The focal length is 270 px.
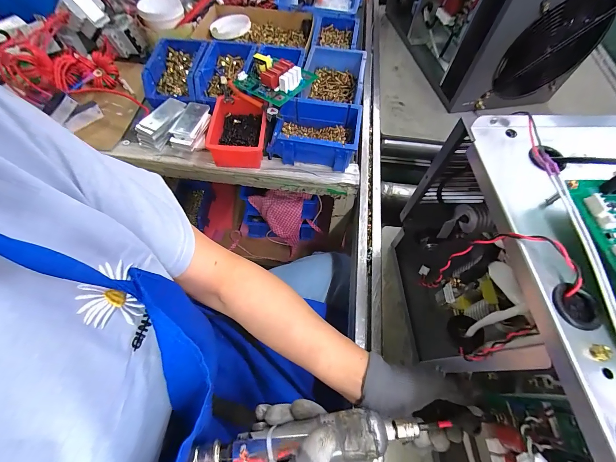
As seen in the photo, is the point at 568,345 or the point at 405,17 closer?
the point at 568,345

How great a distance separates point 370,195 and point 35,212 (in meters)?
0.474

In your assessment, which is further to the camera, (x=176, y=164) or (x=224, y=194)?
(x=224, y=194)

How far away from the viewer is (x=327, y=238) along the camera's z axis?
787 millimetres

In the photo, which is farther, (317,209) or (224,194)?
(224,194)

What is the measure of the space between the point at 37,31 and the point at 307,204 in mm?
679

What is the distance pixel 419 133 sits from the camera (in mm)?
613

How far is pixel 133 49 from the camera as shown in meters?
0.659

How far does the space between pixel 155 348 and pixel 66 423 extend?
0.081 meters

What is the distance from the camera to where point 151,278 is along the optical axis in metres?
0.230

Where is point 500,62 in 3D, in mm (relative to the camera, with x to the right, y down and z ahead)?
(397, -348, 567)

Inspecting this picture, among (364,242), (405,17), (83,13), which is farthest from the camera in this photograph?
(405,17)

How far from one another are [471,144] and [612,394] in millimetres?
197

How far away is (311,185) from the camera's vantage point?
0.516m

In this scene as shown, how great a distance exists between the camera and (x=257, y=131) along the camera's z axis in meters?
0.551

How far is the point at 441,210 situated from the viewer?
0.404 metres

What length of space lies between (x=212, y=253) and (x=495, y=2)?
655 millimetres

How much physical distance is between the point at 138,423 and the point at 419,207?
1.307 feet

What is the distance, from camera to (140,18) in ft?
2.006

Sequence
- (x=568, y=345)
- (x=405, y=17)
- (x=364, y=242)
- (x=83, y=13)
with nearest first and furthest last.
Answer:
(x=568, y=345), (x=364, y=242), (x=83, y=13), (x=405, y=17)

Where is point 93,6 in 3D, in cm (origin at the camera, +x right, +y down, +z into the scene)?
(-46.9, -49.1, 60.2)

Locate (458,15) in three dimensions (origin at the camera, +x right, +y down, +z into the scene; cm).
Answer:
(33.2, -47.6, 60.7)

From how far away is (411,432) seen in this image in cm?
26.6
